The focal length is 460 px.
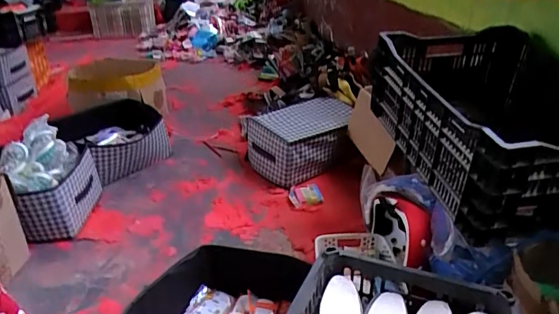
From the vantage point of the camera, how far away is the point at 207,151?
203.1cm

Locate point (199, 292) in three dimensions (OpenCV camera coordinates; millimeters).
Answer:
(-189, 322, 1084)

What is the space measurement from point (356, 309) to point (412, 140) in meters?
0.43

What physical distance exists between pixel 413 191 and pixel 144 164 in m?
1.15

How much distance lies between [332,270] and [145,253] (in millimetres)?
744

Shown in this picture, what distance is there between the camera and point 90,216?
5.124ft

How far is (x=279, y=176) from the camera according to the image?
1.63m

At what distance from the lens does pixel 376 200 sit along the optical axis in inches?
48.44

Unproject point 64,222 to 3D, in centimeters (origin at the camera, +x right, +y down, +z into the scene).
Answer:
(-66.0, 20.2, 140.2)

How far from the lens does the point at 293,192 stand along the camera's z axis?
1.55 metres

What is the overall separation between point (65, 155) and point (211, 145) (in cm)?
67.6

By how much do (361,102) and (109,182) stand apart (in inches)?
40.71

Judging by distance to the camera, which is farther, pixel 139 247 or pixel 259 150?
pixel 259 150

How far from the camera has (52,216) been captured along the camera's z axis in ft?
4.51

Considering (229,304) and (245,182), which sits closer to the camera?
(229,304)

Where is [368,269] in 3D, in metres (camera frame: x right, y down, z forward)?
(0.169, 0.213, 0.866)

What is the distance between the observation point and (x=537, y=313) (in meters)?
0.78

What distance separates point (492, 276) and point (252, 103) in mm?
1616

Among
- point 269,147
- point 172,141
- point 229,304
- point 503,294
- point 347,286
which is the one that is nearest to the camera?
point 503,294

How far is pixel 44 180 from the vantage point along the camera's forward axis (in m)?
1.46

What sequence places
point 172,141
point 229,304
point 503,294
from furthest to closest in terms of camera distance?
point 172,141 → point 229,304 → point 503,294

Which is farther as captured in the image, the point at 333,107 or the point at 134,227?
the point at 333,107

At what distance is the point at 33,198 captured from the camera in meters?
1.35
